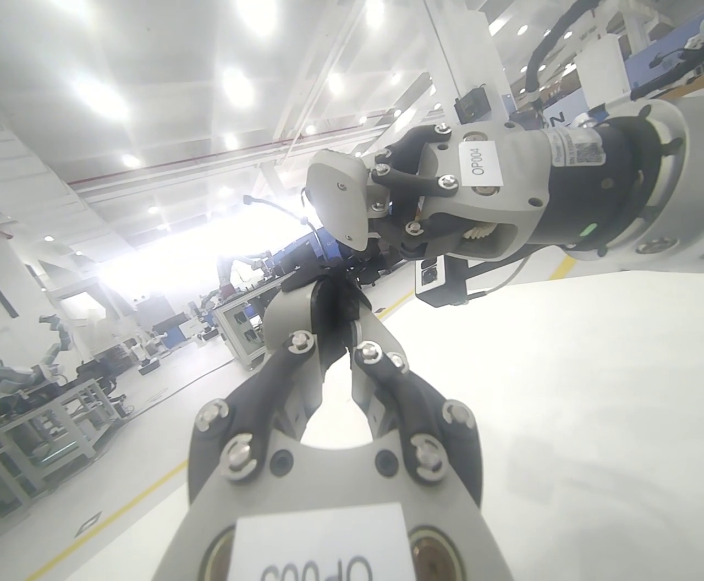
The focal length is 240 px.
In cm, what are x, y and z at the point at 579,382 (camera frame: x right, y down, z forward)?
(29.2, 11.4, 29.7)

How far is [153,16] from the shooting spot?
4.107m

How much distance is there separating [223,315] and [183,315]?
5.004m

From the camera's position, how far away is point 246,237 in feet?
24.376

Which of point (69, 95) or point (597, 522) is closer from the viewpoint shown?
point (597, 522)

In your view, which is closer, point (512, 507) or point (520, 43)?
point (512, 507)

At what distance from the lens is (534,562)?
18.3 cm

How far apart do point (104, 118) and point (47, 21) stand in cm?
142.2

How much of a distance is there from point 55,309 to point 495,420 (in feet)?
28.073

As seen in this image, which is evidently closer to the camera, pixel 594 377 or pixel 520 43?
pixel 594 377

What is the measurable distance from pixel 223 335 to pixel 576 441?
11.736 ft

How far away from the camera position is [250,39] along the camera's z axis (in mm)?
4960

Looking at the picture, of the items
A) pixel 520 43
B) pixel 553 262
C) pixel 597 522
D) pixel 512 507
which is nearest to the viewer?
pixel 597 522

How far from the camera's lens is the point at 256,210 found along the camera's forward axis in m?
7.656

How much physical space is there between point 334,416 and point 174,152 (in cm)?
799.6

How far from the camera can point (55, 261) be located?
19.657 ft

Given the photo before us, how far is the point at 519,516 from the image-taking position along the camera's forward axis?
211mm

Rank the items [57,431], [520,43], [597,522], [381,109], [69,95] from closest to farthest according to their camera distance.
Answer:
[597,522] → [57,431] → [69,95] → [520,43] → [381,109]

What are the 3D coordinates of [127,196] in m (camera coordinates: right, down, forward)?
(-5.387, -2.363, 6.269)

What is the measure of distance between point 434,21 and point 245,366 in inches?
320.78

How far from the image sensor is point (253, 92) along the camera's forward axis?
582.4 cm

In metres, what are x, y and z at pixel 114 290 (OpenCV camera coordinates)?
(-6.037, 0.043, 6.596)

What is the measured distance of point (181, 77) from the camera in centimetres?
498.3
